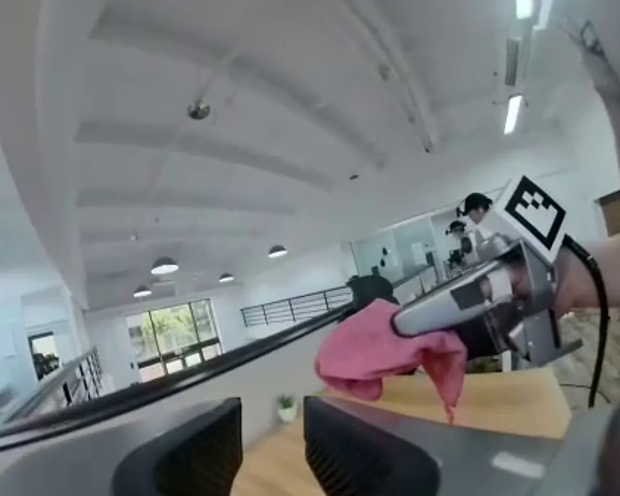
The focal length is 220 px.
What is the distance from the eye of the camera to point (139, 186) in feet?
10.436

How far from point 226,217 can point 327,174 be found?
264.6 cm

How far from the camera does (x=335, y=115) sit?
11.800 ft

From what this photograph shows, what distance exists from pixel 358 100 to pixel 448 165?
115.76 inches

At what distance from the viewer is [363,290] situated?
1.185 meters

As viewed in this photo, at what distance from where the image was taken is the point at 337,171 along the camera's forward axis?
5350 mm

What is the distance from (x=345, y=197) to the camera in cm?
602.3

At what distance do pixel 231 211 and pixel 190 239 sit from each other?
1377mm

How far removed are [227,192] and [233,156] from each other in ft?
3.248

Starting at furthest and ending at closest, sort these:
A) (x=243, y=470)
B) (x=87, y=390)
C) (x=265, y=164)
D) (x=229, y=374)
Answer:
(x=265, y=164) > (x=87, y=390) > (x=229, y=374) > (x=243, y=470)

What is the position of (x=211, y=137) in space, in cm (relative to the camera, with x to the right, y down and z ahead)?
(-146.2, -178.1, 317.5)

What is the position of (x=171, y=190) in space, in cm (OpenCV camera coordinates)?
(-253.5, -117.7, 370.8)

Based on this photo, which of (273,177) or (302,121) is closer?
(302,121)

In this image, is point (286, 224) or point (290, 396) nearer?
point (290, 396)

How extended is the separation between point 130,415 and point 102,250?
5662 millimetres

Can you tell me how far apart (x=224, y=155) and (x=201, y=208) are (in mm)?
1443

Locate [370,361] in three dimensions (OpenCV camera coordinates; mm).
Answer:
(56, 97, 178)

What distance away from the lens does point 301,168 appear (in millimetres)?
4802

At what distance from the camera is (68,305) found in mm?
2645

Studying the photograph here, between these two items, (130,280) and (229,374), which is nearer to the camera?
(229,374)

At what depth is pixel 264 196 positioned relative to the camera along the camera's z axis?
528.4 centimetres

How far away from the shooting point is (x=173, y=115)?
2483mm

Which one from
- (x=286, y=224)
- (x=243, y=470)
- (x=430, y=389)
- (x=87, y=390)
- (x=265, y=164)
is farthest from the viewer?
(x=286, y=224)
